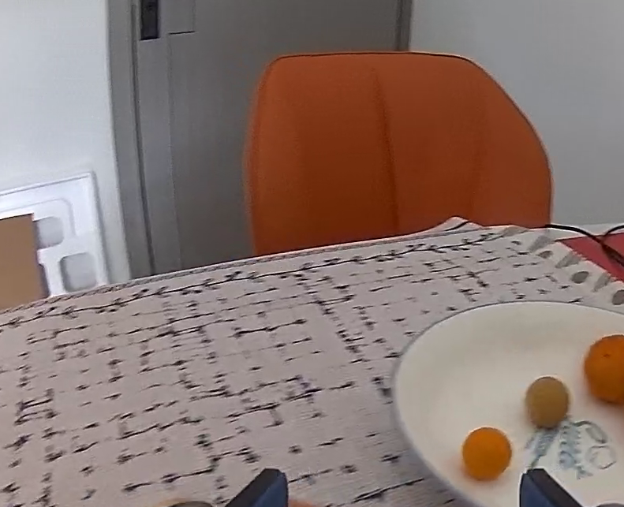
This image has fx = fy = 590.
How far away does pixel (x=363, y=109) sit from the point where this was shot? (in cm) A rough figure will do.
About 80 cm

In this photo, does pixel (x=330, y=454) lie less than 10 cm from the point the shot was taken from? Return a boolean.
False

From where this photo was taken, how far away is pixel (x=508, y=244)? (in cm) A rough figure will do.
About 53 cm

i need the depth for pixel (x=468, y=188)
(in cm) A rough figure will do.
About 86 cm

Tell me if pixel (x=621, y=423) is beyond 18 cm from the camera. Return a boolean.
True

